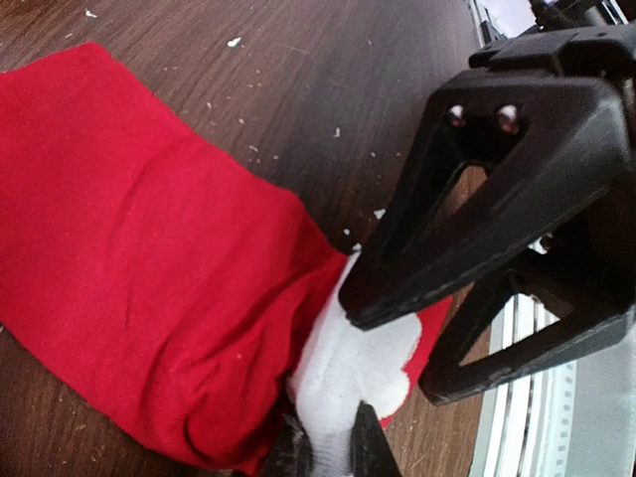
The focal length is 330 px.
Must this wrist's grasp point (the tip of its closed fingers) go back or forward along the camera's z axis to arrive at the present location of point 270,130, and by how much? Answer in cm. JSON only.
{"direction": "forward", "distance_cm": 3.2}

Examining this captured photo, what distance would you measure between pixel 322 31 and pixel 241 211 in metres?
0.126

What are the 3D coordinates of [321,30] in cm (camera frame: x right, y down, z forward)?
(-0.3, -12.2, 16.0)

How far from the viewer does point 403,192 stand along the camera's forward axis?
0.092 m

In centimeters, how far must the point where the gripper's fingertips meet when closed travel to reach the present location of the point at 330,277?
4.4

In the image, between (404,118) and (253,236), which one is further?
(404,118)

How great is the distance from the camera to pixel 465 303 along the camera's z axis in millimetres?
117

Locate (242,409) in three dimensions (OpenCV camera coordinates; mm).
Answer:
(-24, 46, 86)

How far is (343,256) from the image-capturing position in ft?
0.374

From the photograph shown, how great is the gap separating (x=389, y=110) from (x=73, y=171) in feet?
0.492

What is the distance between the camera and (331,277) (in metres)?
0.105

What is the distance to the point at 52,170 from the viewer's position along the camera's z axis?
0.239ft

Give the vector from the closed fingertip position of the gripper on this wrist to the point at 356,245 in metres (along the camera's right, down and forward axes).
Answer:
(0.010, -0.053, 0.038)

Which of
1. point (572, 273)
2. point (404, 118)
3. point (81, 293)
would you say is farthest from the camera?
point (404, 118)

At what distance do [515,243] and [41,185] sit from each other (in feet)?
0.405

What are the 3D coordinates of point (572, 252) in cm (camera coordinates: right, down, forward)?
(9.0, 0.2, 10.0)

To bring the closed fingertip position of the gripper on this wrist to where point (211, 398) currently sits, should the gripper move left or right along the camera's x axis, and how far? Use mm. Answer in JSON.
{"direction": "left", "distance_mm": 33}

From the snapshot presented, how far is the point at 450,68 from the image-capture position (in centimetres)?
23.0

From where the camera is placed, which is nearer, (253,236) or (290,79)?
(253,236)

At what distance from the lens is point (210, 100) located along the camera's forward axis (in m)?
0.114

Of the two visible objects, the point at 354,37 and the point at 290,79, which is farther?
the point at 354,37

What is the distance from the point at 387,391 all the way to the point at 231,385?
4.5 centimetres

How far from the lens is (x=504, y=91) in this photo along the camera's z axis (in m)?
0.071

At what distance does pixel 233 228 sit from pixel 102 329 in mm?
50

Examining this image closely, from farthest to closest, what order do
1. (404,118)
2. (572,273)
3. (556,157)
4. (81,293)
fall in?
(404,118), (572,273), (81,293), (556,157)

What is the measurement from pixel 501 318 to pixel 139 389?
0.180 metres

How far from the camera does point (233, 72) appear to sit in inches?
4.84
